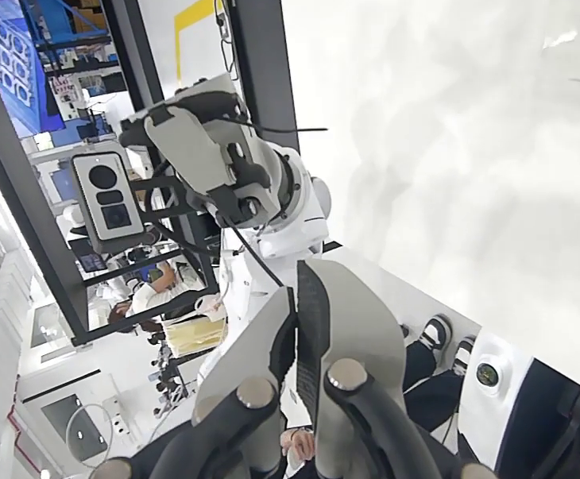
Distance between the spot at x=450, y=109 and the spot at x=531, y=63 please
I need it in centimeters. About 8.3 cm.
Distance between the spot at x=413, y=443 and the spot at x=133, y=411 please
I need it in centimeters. About 531.2 cm.
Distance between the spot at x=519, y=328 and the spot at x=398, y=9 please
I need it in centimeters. About 32.7 cm.
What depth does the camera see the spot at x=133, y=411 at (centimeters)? About 455.0 cm.
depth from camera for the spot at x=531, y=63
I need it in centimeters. About 27.2 cm.
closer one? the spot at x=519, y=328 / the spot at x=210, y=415 The spot at x=210, y=415.
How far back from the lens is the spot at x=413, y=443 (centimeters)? About 6.3 cm.
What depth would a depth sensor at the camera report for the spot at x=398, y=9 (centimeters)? About 36.6 cm.
